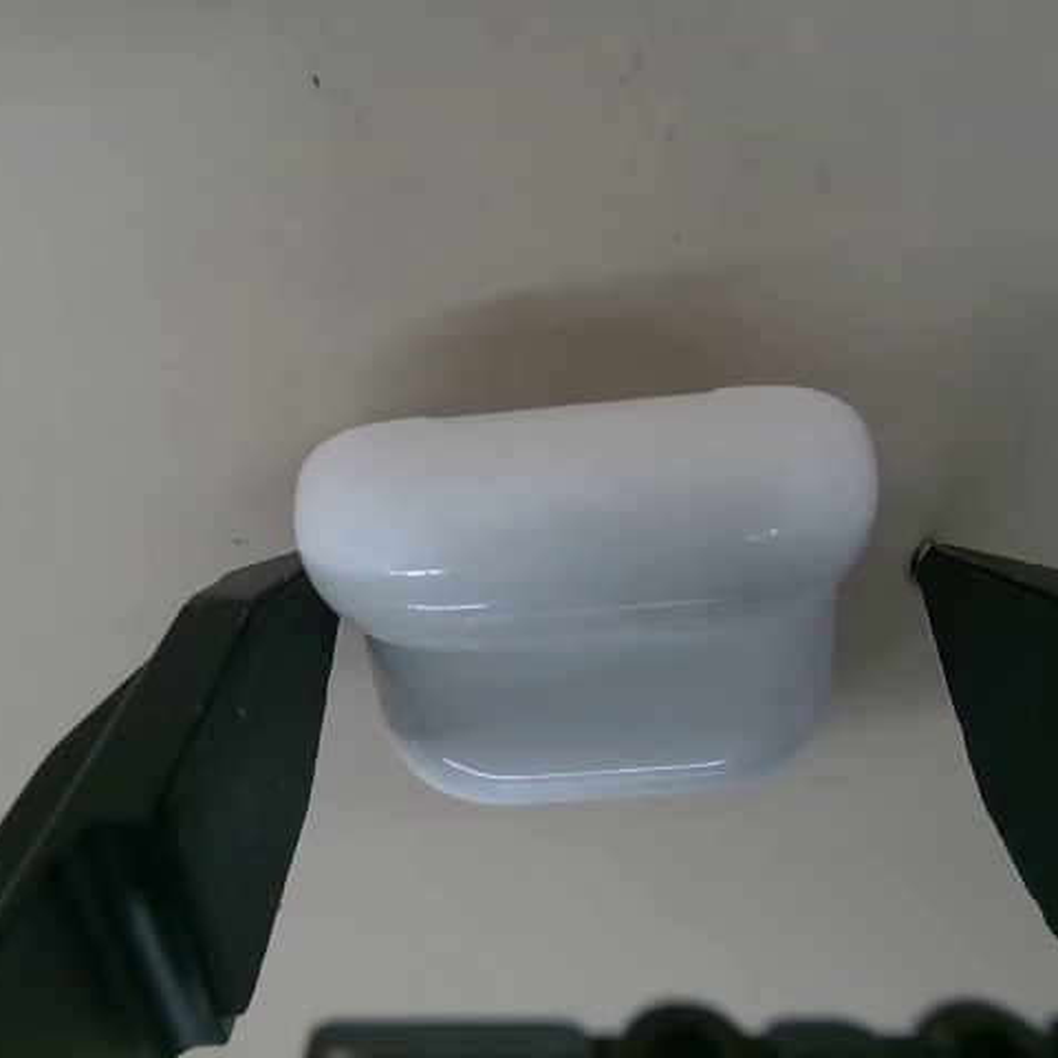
Find the true width of the white case.
4.5 centimeters.

